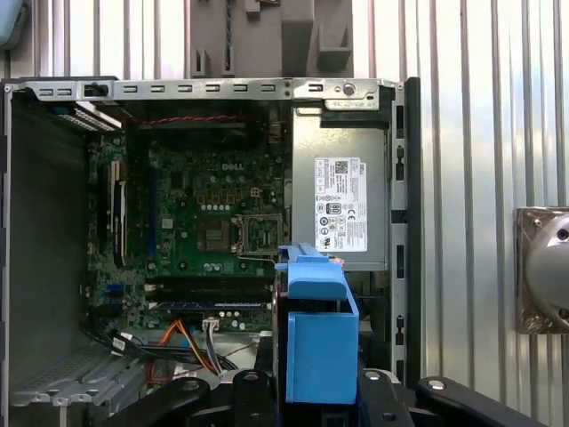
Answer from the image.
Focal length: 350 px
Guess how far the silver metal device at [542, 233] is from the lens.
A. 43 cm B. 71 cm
A. 43 cm
